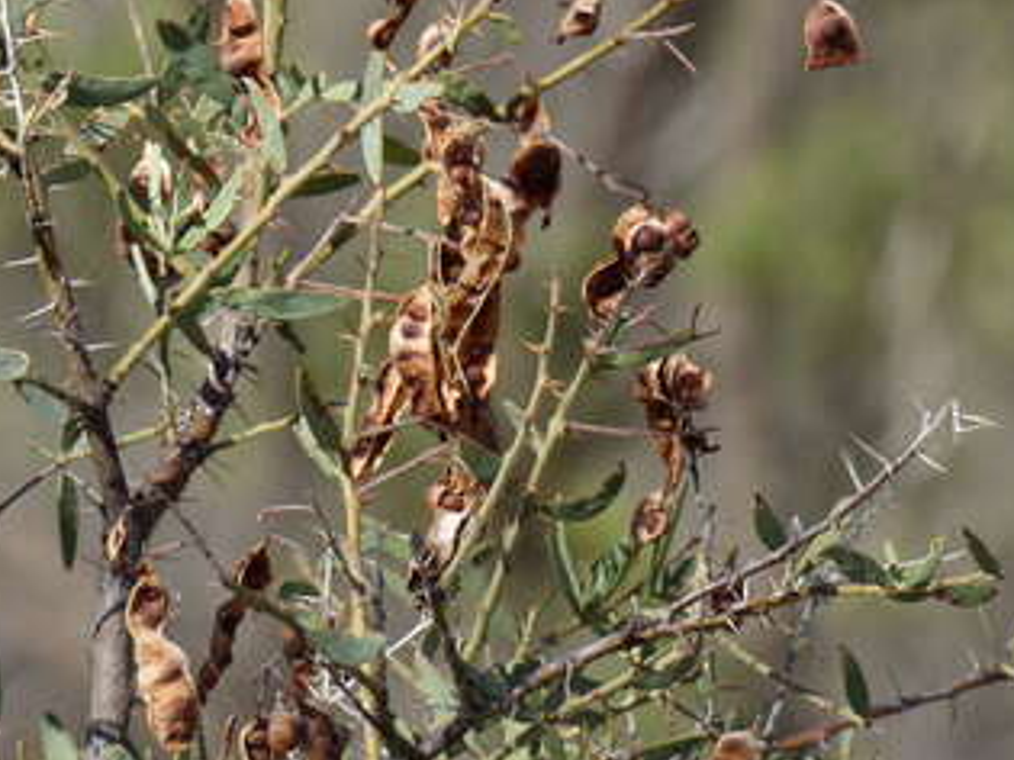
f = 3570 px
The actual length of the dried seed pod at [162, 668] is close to 41 mm.
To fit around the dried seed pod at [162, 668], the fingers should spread 11 mm.
